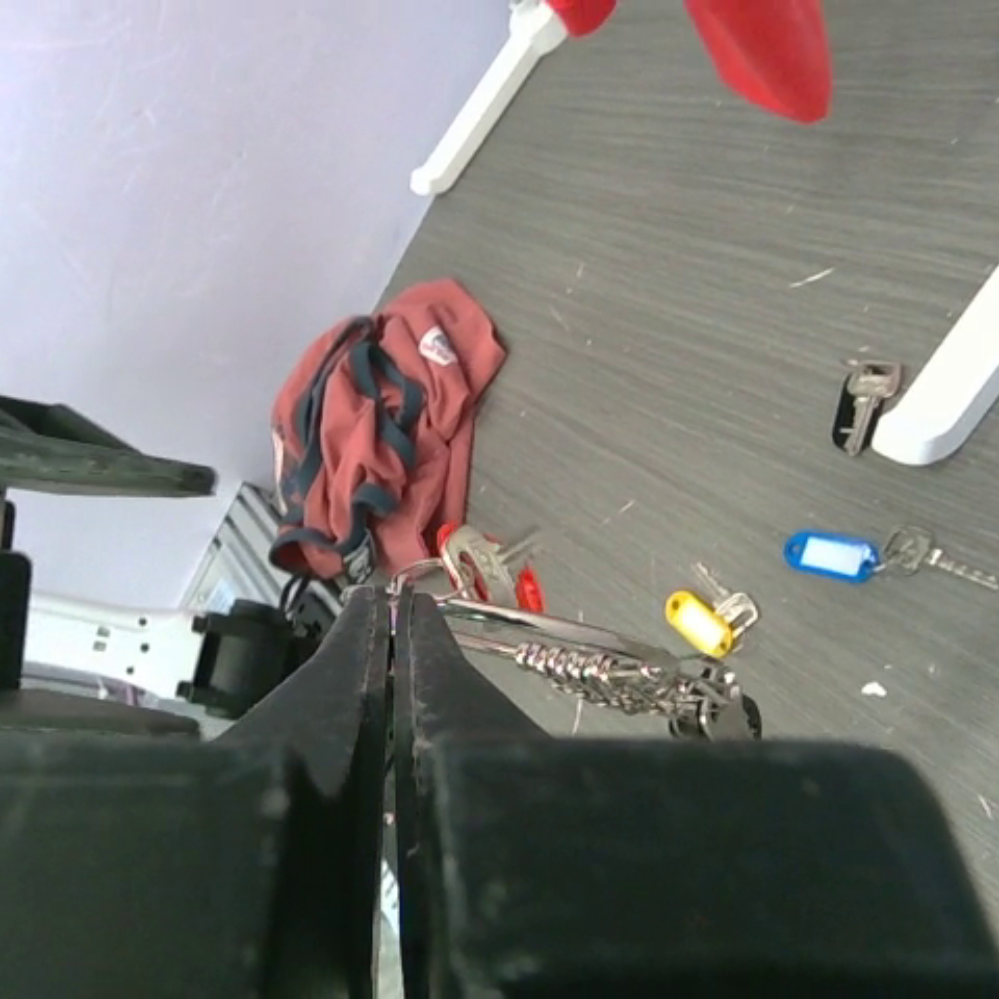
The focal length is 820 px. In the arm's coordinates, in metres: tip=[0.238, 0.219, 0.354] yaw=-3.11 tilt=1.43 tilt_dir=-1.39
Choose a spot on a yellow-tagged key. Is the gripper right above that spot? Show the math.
Yellow-tagged key: pixel (700, 625)
Spot straight below the gripper: (945, 800)
Gap right in the image ≈ -0.096 m
Gap up in the image ≈ 0.104 m
Image right, in the arm's axes = (cos(yaw), sin(yaw)) = (cos(-3.11), sin(-3.11)) = (-1.000, -0.032)
Image up, in the arm's axes = (-sin(yaw), cos(yaw)) = (0.032, -1.000)
Move = gap right * image right + gap up * image up = -0.096 * (-1.000, -0.032) + 0.104 * (0.032, -1.000) = (0.099, -0.101) m
New position = tip + move = (0.238, 0.219) + (0.099, -0.101) = (0.337, 0.118) m
Length of the move = sqrt(0.099^2 + (-0.101)^2) = 0.141 m
Lined up (within 0.02 m)? 0.141 >= 0.02, so no
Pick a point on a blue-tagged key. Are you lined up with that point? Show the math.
Blue-tagged key: pixel (839, 556)
Spot straight below the gripper: (945, 800)
Gap right in the image ≈ -0.014 m
Gap up in the image ≈ 0.121 m
Image right, in the arm's axes = (cos(yaw), sin(yaw)) = (cos(-3.11), sin(-3.11)) = (-1.000, -0.032)
Image up, in the arm's axes = (-sin(yaw), cos(yaw)) = (0.032, -1.000)
Move = gap right * image right + gap up * image up = -0.014 * (-1.000, -0.032) + 0.121 * (0.032, -1.000) = (0.018, -0.121) m
New position = tip + move = (0.238, 0.219) + (0.018, -0.121) = (0.256, 0.098) m
Length of the move = sqrt(0.018^2 + (-0.121)^2) = 0.122 m
Lined up (within 0.02 m)? 0.122 >= 0.02, so no
